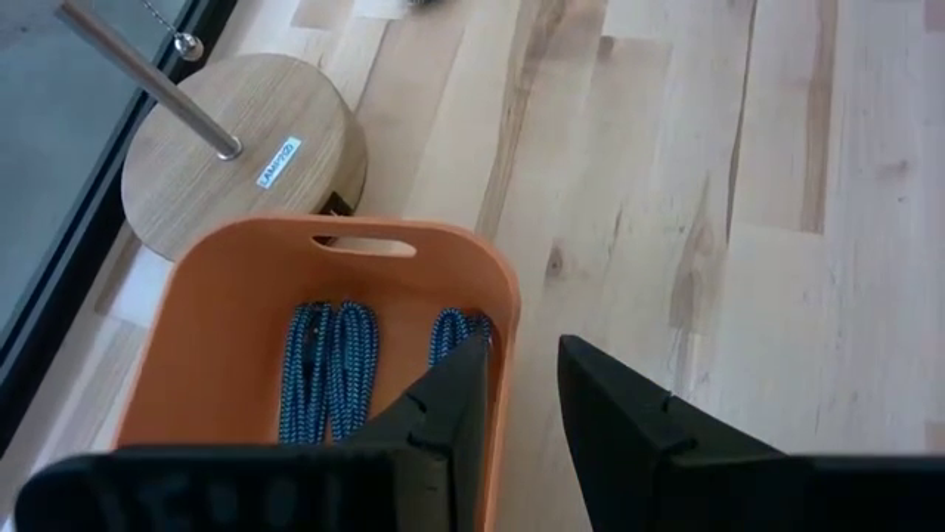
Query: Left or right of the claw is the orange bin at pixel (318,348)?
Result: left
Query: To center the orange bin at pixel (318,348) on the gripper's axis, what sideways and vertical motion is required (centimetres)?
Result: left 9.1; down 6.5
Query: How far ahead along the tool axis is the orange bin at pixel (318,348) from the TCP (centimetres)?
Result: 11.8
